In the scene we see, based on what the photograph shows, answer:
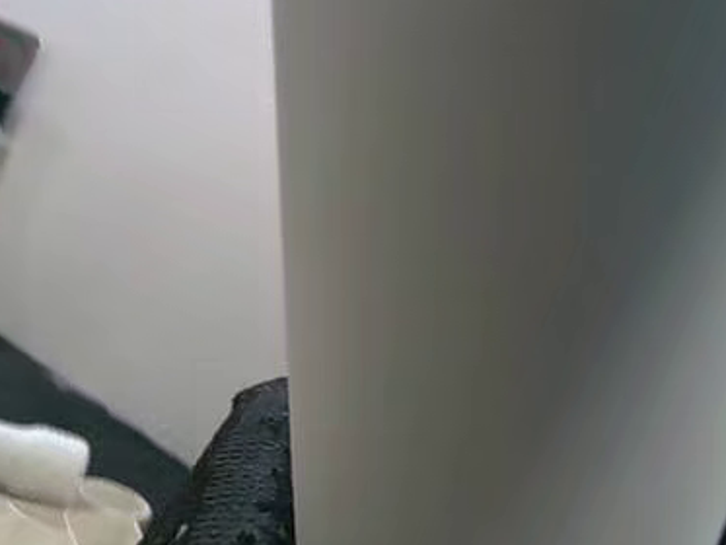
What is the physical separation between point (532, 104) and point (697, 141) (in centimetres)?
1.1

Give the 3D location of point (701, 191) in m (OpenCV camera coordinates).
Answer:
(0.022, -0.005, 0.050)

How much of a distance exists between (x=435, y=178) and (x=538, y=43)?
1.0cm

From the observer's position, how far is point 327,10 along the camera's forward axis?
0.05 meters

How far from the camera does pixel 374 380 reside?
5.9cm

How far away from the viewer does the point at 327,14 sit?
0.175ft

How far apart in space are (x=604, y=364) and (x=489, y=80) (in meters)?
0.02

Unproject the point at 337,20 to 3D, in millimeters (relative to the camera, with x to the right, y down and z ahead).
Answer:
(-2, -16, 53)

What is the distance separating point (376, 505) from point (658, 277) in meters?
0.03

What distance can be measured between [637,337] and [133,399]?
0.90 metres

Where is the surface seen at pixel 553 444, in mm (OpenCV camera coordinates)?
(14, 13, 57)

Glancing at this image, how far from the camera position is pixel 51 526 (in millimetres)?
498

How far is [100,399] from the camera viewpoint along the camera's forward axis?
913mm

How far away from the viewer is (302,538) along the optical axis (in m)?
0.06

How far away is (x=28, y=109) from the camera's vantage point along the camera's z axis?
1074 millimetres

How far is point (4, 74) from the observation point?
1088 mm

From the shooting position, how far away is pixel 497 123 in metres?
0.05
